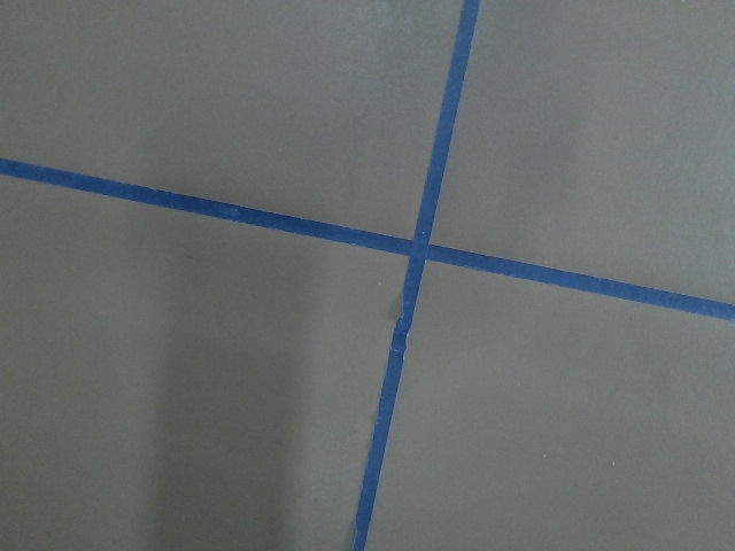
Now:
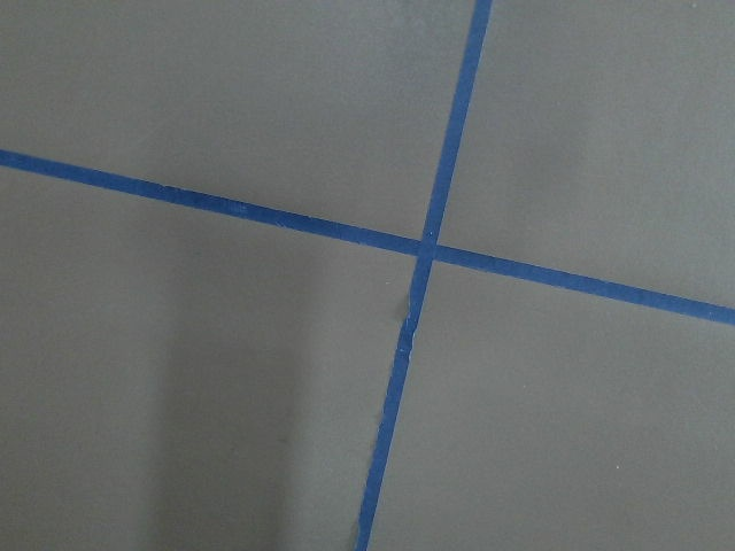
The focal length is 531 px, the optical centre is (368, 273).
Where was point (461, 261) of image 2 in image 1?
[453, 260]
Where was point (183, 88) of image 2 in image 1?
[172, 92]
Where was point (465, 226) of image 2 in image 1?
[457, 225]
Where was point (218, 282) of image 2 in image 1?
[211, 286]
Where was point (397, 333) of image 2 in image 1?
[391, 333]
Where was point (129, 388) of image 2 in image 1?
[123, 393]
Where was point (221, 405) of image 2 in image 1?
[216, 408]
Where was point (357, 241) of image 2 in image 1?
[349, 242]
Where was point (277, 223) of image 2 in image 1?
[269, 225]
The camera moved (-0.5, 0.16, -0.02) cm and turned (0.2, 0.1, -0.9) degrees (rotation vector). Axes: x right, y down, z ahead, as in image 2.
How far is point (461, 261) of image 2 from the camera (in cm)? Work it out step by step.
Same point in image 1: (453, 260)
Lens distortion: small
Corrected for the turn = (453, 260) rotated by (-0.2, -0.1, 0.9) degrees = (452, 263)
Parallax in x = 452 − 461 = -9 px, too small to triangulate
Estimated depth ≈ 33.5 cm
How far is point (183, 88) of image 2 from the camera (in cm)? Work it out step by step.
Same point in image 1: (172, 92)
Lens distortion: small
Corrected for the turn = (172, 92) rotated by (-0.2, -0.1, 0.9) degrees = (174, 91)
Parallax in x = 174 − 183 = -9 px, too small to triangulate
Estimated depth ≈ 33.0 cm
